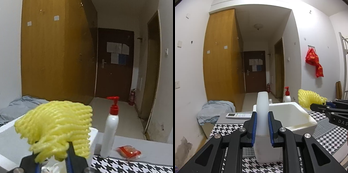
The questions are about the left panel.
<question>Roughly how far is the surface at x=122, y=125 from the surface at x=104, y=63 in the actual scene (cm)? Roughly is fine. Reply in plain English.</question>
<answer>I get 203 cm.</answer>
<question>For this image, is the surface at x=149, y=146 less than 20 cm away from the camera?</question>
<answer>No.</answer>
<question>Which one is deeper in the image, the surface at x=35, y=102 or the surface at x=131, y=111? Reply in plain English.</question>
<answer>The surface at x=131, y=111 is further away.</answer>
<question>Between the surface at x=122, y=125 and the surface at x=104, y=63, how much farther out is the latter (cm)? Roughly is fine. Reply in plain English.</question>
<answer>Approximately 150 cm.</answer>
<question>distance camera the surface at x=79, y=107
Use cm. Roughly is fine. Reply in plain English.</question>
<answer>That's 14 cm.</answer>
